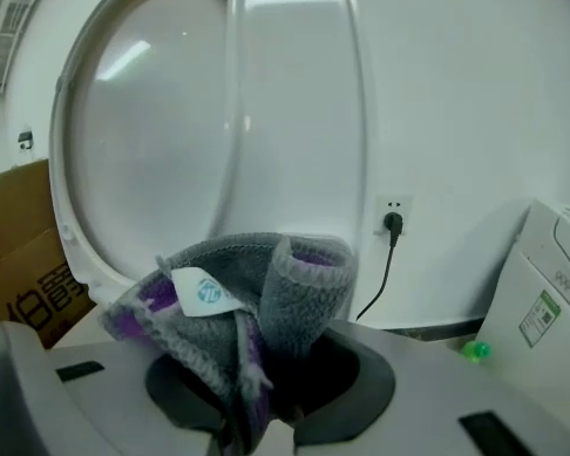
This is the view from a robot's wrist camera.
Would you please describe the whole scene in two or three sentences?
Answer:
A gripper in the foreground holds a fuzzy grey and purple cloth with a white tag, in front of what looks like a white toilet with its seat and lid raised. Behind it is a pale wall with a black plug and cord in an outlet. A brown cardboard box stands on the left, and a white box-like object with a green and white label is on the right.
Which one is deeper in the image, the surface at (423, 300) or the wall plug at (393, 219)?
Answer:
Looks like the surface at (423, 300).
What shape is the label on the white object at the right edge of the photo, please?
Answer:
Roughly rectangular.
At what distance from the camera does the surface at (406, 179) appear (centimetres)?
Answer:
That's 28.7 centimetres.
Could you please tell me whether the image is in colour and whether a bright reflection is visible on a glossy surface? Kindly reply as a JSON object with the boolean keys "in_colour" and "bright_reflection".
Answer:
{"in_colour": true, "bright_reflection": true}
Give me the range from the camera to the surface at (294, 65). Report lengths in centimetres.
Answer:
Roughly 23.7 centimetres from the viewpoint.
